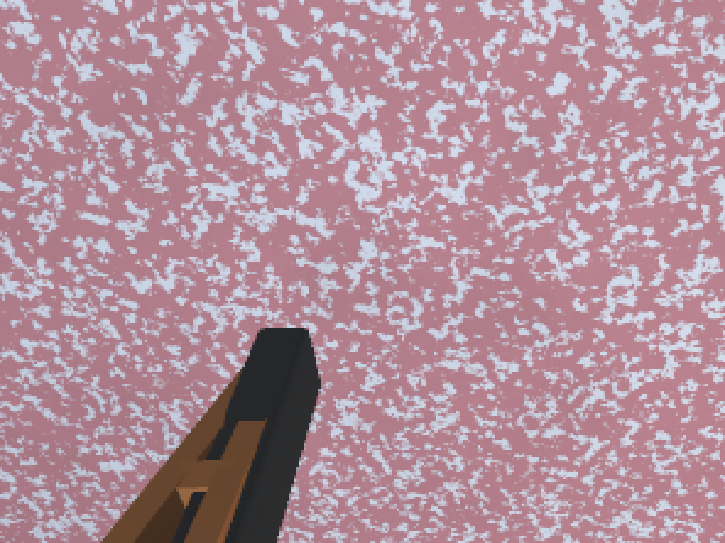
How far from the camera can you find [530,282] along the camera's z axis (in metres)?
0.261

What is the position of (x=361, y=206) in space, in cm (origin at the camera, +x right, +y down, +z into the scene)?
(0.0, -2.3, 25.6)

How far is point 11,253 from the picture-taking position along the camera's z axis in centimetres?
30.5

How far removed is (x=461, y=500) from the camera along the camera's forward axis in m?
0.346

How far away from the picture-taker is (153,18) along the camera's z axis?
0.753 feet

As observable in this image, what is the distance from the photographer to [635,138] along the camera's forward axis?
8.48 inches

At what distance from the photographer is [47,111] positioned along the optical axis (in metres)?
0.260

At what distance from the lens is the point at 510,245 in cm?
25.2

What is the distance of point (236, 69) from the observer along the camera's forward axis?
0.234m

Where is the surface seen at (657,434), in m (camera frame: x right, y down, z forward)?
(0.119, 0.066, 0.295)

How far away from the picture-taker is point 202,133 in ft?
0.826
